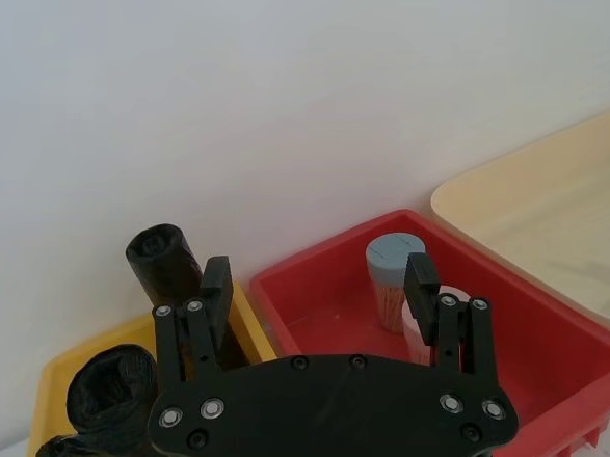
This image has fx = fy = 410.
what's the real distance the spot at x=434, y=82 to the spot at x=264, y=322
Estimated: 0.282 metres.
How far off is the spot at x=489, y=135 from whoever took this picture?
Roughly 0.452 metres from the viewpoint.
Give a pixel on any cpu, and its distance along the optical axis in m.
I can't find the cpu in this picture.
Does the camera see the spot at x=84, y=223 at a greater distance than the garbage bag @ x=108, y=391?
yes
